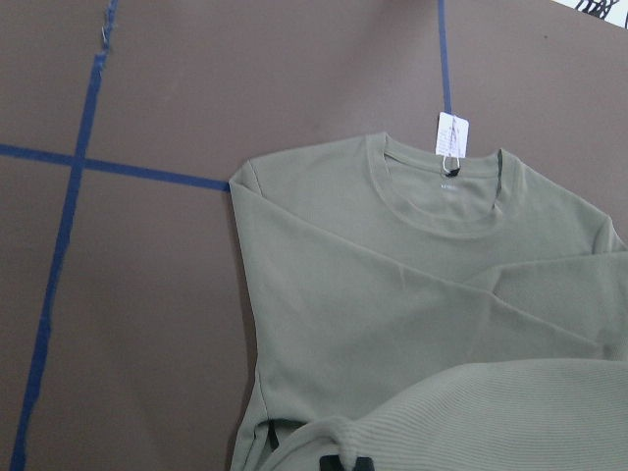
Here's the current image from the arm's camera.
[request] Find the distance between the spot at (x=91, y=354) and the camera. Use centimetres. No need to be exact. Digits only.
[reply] 37
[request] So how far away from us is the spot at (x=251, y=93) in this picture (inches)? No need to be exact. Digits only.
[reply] 19
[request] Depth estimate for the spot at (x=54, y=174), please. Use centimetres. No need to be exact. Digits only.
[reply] 40
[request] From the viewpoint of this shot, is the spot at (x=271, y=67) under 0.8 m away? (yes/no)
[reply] yes
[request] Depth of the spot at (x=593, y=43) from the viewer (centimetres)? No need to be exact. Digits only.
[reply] 72
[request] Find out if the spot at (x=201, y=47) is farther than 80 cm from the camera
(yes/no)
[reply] no
